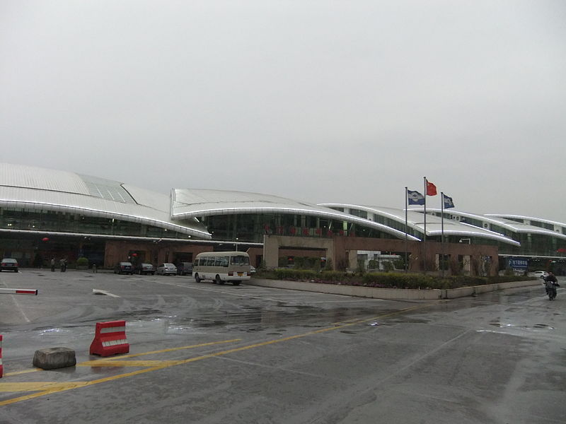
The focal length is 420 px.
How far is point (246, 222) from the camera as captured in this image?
58.6 m

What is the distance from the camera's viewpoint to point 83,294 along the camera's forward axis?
64.3 ft

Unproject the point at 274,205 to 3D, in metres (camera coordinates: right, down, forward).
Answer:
(-1.27, -0.86, 59.47)

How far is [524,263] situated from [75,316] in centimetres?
7031

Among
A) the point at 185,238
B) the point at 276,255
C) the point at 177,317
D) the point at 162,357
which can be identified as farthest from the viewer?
the point at 185,238

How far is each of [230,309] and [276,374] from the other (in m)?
9.31

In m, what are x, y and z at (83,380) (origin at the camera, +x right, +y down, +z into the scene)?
(-2.88, 2.44, 6.00)

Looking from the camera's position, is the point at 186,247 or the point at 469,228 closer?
the point at 186,247

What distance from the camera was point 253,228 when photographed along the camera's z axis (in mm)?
58750

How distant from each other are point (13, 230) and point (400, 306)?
45805 millimetres

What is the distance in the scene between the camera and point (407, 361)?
7.72 meters

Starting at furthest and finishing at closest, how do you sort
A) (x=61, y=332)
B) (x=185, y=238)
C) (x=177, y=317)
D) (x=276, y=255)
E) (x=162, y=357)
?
(x=185, y=238)
(x=276, y=255)
(x=177, y=317)
(x=61, y=332)
(x=162, y=357)

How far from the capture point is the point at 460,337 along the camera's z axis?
10711mm

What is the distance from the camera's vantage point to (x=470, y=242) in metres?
71.8

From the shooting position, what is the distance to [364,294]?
2488cm

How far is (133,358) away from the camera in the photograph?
745cm

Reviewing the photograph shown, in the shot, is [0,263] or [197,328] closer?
[197,328]

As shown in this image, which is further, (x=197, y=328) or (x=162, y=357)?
(x=197, y=328)

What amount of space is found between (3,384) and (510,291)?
3683 centimetres

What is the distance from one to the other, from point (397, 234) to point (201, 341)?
60.7 meters

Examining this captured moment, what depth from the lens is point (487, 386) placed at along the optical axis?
20.4ft

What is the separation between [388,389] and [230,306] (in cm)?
1166

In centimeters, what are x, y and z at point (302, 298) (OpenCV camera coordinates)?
(103, 461, 2206)
